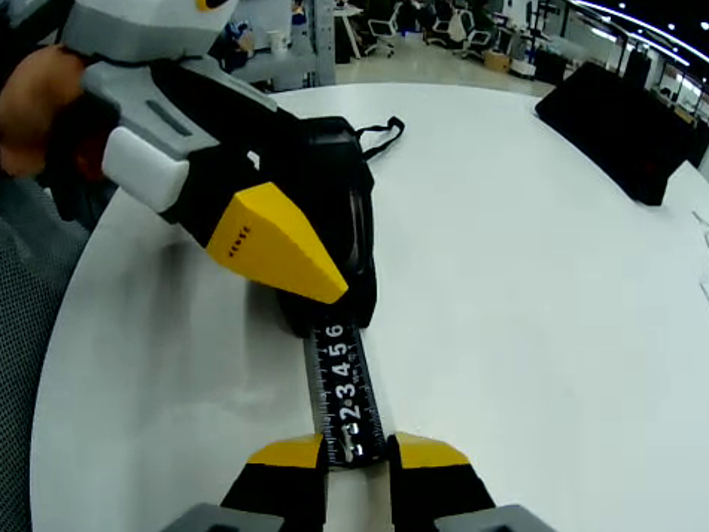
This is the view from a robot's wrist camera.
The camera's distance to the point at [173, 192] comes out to 8.5 centimeters.
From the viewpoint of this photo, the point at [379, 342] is 15.0 centimeters away.
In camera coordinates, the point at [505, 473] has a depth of 10.4 centimeters.
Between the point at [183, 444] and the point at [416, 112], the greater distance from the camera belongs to the point at [416, 112].
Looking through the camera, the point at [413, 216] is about 21.2 centimeters away.
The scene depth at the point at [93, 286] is 17.6 centimeters.
